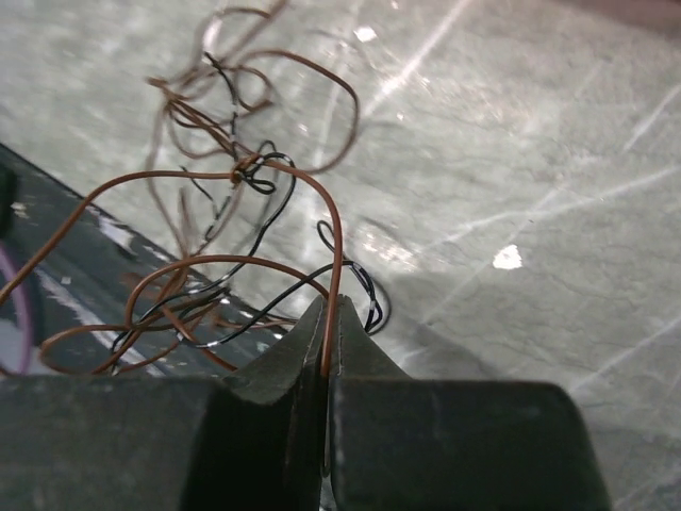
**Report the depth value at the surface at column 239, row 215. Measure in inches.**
8.2 inches

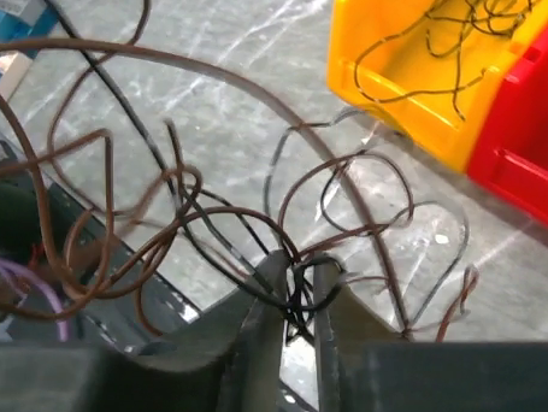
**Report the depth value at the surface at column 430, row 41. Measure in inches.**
13.3 inches

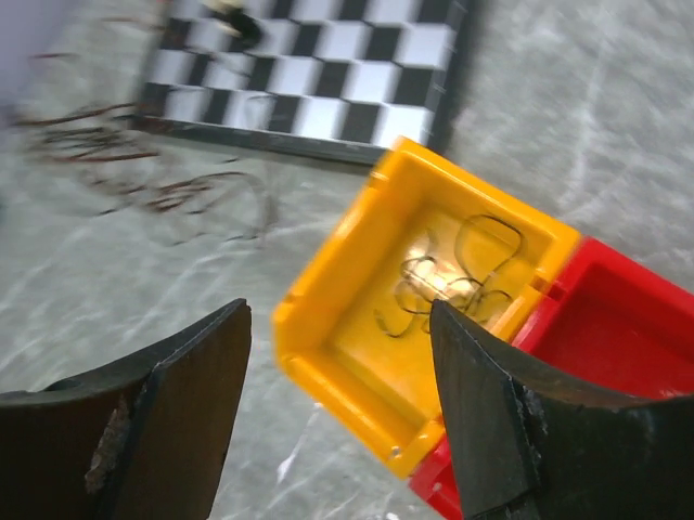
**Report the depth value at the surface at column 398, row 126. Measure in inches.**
13.0 inches

